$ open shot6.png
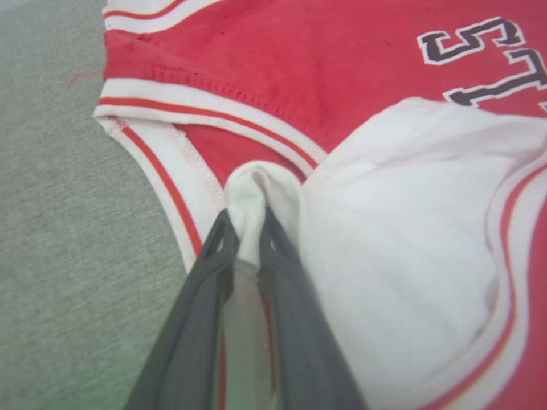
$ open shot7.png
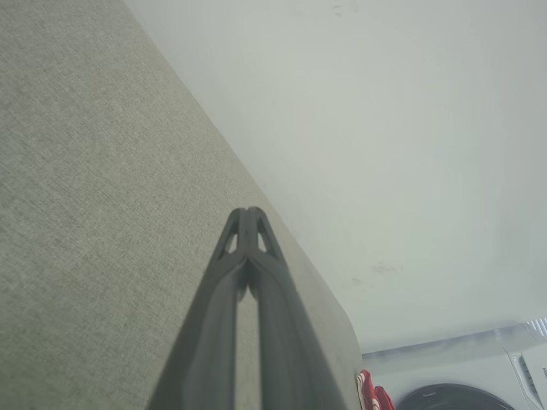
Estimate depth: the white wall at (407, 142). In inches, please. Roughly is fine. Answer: 26 inches
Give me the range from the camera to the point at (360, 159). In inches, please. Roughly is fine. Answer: 27 inches
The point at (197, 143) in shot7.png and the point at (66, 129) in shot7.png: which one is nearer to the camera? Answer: the point at (66, 129) in shot7.png
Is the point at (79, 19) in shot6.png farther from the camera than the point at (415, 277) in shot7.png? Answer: no
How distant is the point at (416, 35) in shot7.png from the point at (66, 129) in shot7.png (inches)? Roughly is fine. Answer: 24 inches
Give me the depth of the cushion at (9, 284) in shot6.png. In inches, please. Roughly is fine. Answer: 4 inches
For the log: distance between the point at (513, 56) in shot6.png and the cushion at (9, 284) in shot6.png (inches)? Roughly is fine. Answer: 10 inches
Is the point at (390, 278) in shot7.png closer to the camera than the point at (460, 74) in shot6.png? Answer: no
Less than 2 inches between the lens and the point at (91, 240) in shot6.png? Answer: no
